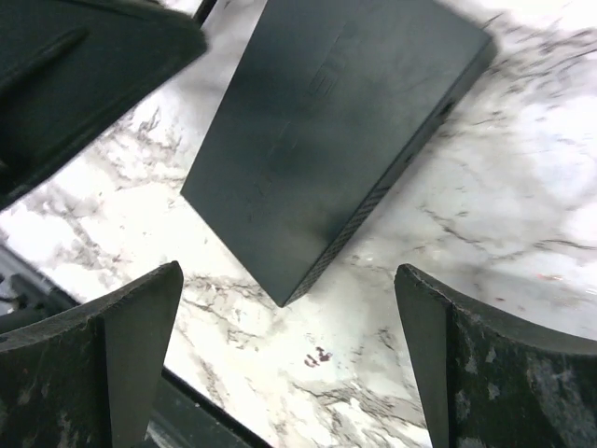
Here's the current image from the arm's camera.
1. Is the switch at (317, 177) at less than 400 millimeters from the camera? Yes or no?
Yes
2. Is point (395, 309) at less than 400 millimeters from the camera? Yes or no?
Yes
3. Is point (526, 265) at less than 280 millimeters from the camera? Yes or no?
Yes
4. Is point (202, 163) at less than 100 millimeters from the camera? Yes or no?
No
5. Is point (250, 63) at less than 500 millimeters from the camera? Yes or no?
Yes
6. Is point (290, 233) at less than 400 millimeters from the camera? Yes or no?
Yes
